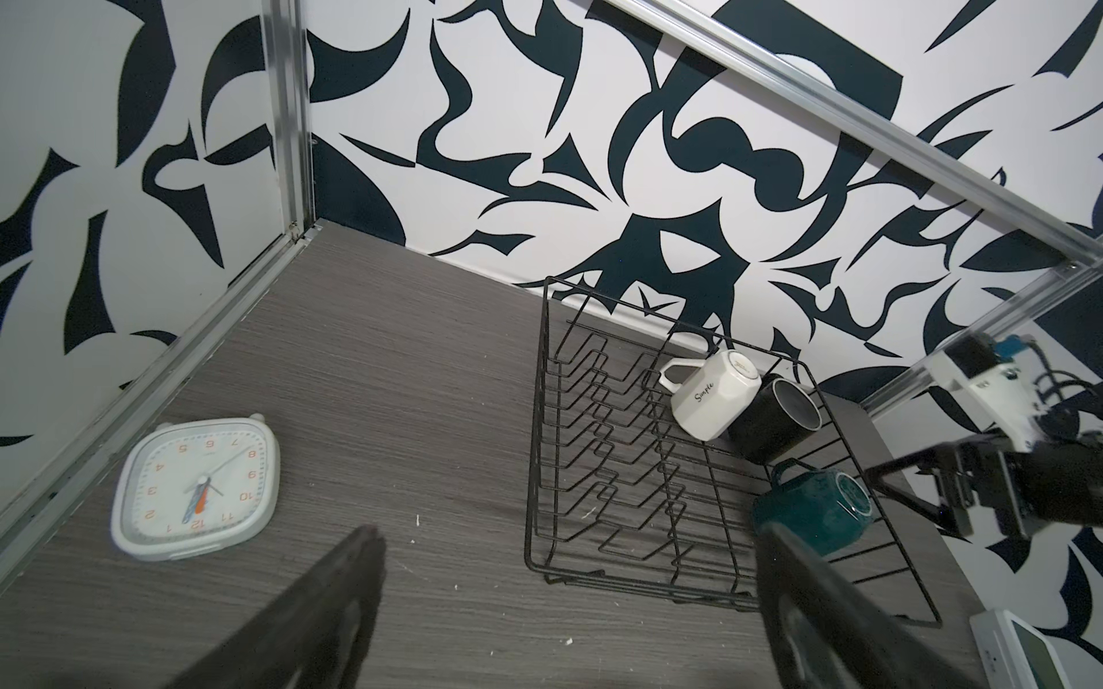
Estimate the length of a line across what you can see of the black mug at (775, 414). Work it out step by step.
True size ≈ 12.1 cm
Edge pixels: (733, 442), (806, 394)
Size in pixels = √((806 − 733)² + (442 − 394)²) = 87 px
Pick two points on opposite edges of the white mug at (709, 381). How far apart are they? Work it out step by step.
True size ≈ 12.2 cm
Edge pixels: (674, 417), (738, 353)
Size in pixels = √((738 − 674)² + (417 − 353)²) = 91 px
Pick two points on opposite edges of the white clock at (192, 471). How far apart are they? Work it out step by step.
True size ≈ 9.7 cm
Edge pixels: (187, 423), (202, 553)
Size in pixels = √((202 − 187)² + (553 − 423)²) = 131 px
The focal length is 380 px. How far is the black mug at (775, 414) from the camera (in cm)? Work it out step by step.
Depth = focal length × true size / size in pixels = 380 × 12.1 / 87 = 52.9 cm
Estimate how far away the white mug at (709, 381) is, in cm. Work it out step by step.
Depth = focal length × true size / size in pixels = 380 × 12.2 / 91 = 50.9 cm
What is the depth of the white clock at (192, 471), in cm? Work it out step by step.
Depth = focal length × true size / size in pixels = 380 × 9.7 / 131 = 28.1 cm
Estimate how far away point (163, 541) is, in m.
0.28
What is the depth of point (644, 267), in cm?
68.1
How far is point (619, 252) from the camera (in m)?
0.66
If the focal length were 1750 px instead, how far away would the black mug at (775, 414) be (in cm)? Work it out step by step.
Depth = focal length × true size / size in pixels = 1750 × 12.1 / 87 = 243.4 cm
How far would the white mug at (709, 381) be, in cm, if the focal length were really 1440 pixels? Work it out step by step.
Depth = focal length × true size / size in pixels = 1440 × 12.2 / 91 = 193.1 cm
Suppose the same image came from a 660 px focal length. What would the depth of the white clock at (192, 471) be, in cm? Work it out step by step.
Depth = focal length × true size / size in pixels = 660 × 9.7 / 131 = 48.9 cm
